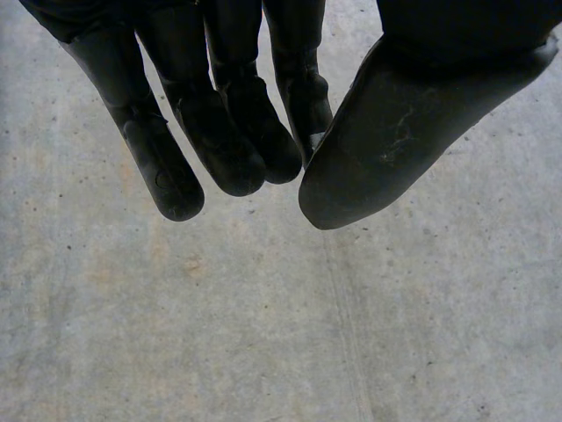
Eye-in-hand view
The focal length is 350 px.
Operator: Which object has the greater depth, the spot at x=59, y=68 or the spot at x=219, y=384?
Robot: The spot at x=59, y=68
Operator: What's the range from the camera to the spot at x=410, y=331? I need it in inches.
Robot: 24.2 in
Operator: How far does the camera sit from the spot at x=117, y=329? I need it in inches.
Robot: 21.1 in
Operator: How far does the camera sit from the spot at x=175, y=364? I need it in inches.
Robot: 21.1 in
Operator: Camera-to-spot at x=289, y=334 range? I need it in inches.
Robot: 22.7 in
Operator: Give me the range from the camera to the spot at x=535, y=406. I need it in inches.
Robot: 24.1 in
